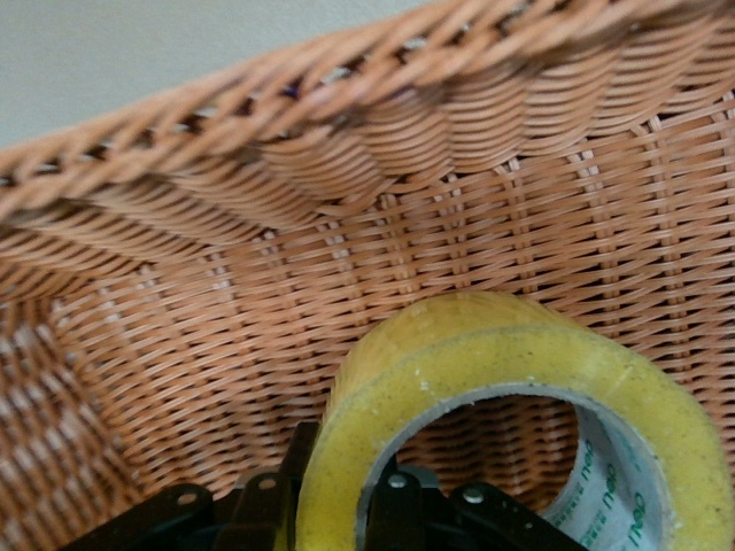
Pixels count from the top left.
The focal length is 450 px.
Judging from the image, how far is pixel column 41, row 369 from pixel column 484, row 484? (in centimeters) 16.4 cm
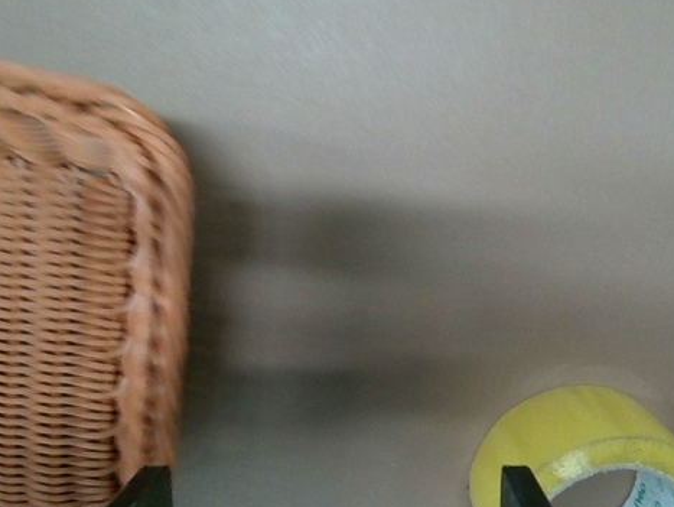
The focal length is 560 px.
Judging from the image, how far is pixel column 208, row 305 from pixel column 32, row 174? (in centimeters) 9.1 cm
